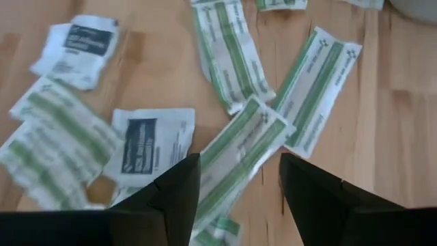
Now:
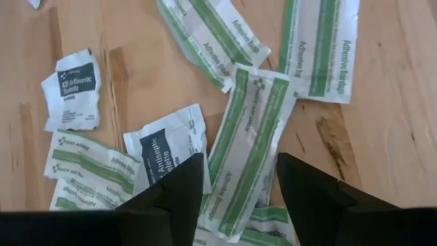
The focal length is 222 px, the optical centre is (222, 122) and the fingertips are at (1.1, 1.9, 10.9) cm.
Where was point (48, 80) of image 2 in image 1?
[58, 27]
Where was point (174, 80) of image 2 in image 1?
[183, 84]
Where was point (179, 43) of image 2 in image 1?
[202, 59]
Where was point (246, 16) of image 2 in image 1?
[263, 62]
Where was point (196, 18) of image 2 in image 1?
[223, 47]
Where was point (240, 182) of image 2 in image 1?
[216, 187]
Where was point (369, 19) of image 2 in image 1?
[340, 108]
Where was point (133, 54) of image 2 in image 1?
[153, 44]
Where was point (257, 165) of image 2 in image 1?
[236, 178]
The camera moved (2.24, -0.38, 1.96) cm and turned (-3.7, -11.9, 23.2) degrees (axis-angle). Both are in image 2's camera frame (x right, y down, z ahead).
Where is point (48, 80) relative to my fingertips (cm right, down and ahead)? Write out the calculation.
Same point in image 1: (58, 27)
Lens distortion: small
With the camera's turn undone = (58, 27) rotated by (3.7, 11.9, -23.2) degrees = (95, 80)
Disparity in x = 95 - 48 = 47 px
Pixels from centre = 95 - 222 = -127 px
Depth = (focal length * move right - pixels from centre * move ahead) / disparity = (222 * 2.24 - (-127) * 1.96) / 47 = (497.28 - (-248.92)) / 47 = 746.2 / 47 = 15.9 cm
Right of the camera ≈ -12.7 cm
Down from the camera ≈ -3.0 cm
From the fingertips = (right, down, depth) - fingertips = (-12.7, -3.0, 15.9) - (1.1, 1.9, 10.9) = (-13.8, -4.9, 5.0) cm
If I closed now, would that point be between the fingertips? no
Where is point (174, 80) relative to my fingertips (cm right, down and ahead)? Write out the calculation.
Same point in image 1: (183, 84)
Lens distortion: small
With the camera's turn undone = (183, 84) rotated by (3.7, 11.9, -23.2) degrees = (214, 80)
Disparity in x = 214 - 174 = 40 px
Pixels from centre = 214 - 222 = -8 px
Depth = (focal length * move right - pixels from centre * move ahead) / disparity = (222 * 2.24 - (-8) * 1.96) / 40 = (497.28 - (-15.68)) / 40 = 512.96 / 40 = 12.8 cm
Right of the camera = (x - centre x) * depth / focal length = (174 - 222) * 12.8 / 222 = -2.8 cm
Down from the camera = (y - centre y) * depth / focal length = (80 - 122) * 12.8 / 222 = -2.4 cm
From the fingertips = (right, down, depth) - fingertips = (-2.8, -2.4, 12.8) - (1.1, 1.9, 10.9) = (-3.9, -4.3, 1.9) cm
If I closed now, would that point be between the fingertips? no
